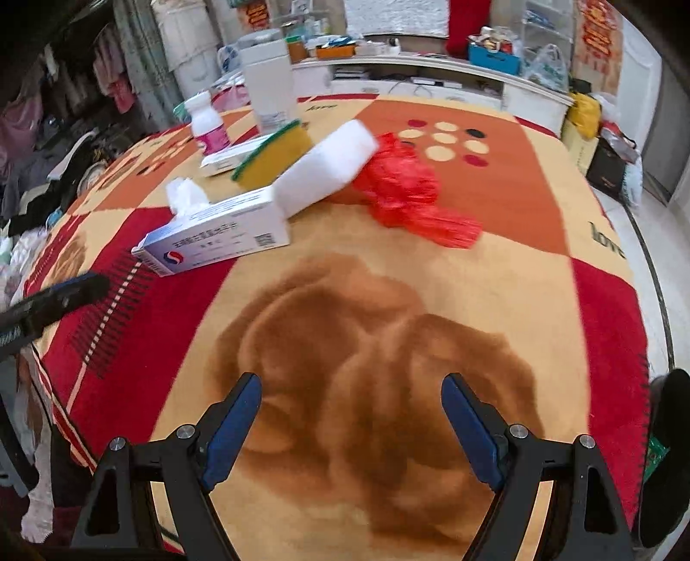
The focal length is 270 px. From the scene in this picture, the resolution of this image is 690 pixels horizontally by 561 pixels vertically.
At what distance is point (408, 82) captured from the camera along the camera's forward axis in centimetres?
115.1

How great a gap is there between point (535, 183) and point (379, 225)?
19.2cm

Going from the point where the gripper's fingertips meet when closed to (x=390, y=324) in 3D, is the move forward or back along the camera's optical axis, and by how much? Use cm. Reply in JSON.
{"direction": "forward", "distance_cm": 2.0}

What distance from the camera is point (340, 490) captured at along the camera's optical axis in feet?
0.345

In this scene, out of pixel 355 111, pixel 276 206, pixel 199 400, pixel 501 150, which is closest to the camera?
pixel 199 400

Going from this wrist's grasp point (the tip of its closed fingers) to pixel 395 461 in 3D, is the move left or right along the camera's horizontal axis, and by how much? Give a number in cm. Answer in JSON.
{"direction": "right", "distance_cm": 2.2}

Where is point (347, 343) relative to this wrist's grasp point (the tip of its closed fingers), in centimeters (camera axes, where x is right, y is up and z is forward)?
(-0.1, 1.6, 1.7)

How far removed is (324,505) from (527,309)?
0.531 ft

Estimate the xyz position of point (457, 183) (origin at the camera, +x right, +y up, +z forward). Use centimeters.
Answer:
(10.1, 11.2, 21.0)

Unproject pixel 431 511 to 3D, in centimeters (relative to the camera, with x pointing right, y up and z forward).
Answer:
(4.0, -9.7, 9.4)

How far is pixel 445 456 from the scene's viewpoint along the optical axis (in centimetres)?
10.8

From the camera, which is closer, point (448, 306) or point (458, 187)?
point (448, 306)

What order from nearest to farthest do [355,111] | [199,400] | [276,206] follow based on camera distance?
[199,400] < [276,206] < [355,111]

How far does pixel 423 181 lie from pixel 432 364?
11.3cm

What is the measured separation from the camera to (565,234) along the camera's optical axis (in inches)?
6.67

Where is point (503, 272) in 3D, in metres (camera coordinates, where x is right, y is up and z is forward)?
(0.106, 0.023, 0.158)

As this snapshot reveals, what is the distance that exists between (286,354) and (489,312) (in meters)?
0.122

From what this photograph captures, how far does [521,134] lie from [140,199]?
0.602 metres

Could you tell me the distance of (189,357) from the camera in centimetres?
15.2

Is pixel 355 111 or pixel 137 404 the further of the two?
pixel 355 111

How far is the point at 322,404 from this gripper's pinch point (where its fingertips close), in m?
0.020

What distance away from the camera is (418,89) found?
3.783ft

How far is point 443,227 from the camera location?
0.135 meters

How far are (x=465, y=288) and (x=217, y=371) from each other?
0.161m

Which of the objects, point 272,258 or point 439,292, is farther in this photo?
point 272,258

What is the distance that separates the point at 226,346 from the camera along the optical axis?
15.3 centimetres

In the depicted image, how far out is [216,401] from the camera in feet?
0.443
